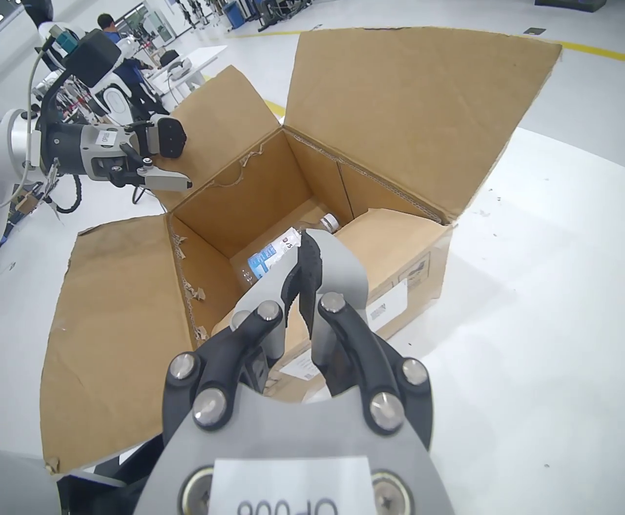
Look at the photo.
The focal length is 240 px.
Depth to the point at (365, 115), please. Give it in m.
I'd estimate 0.236 meters.
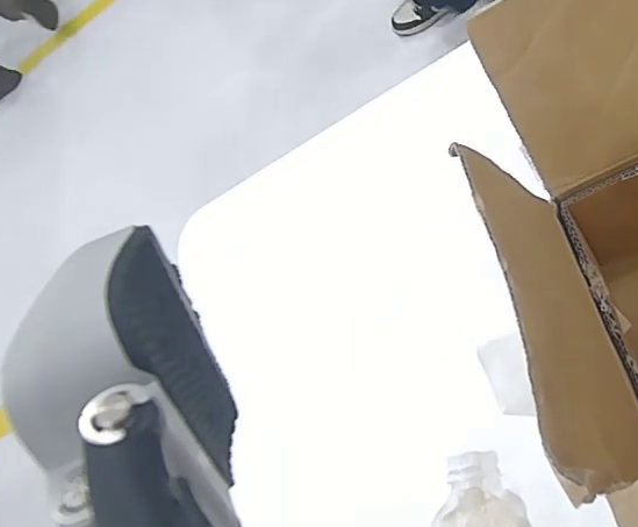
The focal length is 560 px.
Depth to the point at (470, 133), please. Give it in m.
I'd estimate 0.550 meters.
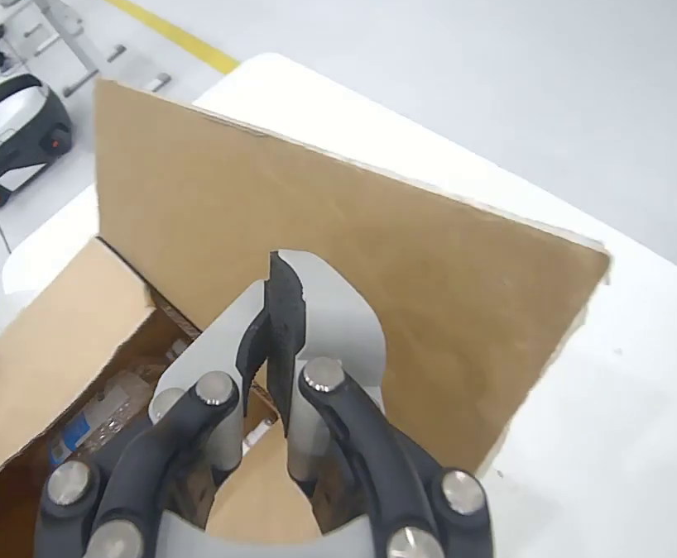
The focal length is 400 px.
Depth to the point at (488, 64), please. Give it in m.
I'd estimate 1.390 meters.
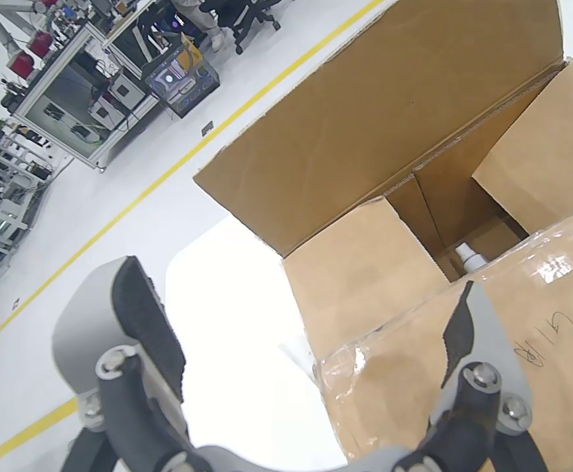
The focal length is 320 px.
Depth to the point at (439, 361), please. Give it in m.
I'd estimate 0.188 meters.
